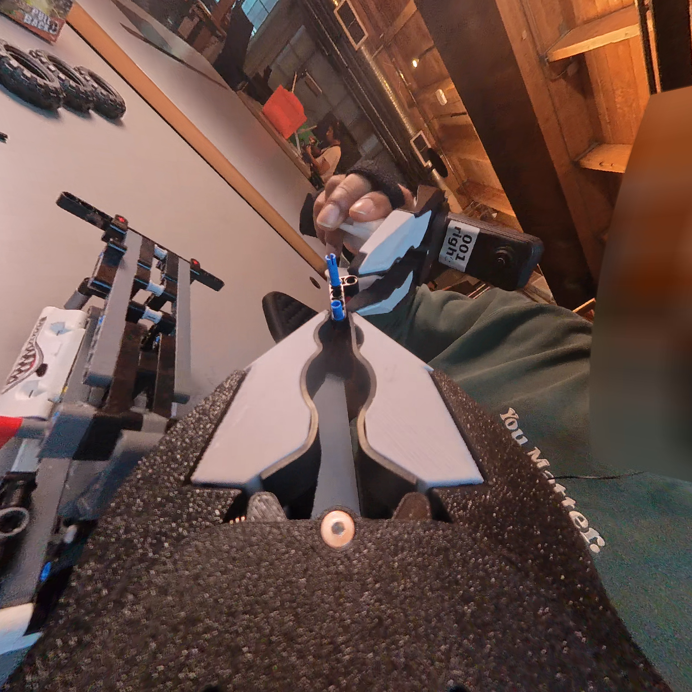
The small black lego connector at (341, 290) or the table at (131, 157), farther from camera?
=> table
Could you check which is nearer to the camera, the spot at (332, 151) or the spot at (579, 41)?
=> spot at (579, 41)
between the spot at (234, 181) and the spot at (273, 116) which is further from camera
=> spot at (273, 116)
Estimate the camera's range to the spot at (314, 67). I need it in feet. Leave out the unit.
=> 16.2
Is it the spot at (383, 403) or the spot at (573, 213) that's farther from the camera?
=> spot at (573, 213)
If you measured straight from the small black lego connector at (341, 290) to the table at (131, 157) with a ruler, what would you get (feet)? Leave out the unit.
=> 1.4
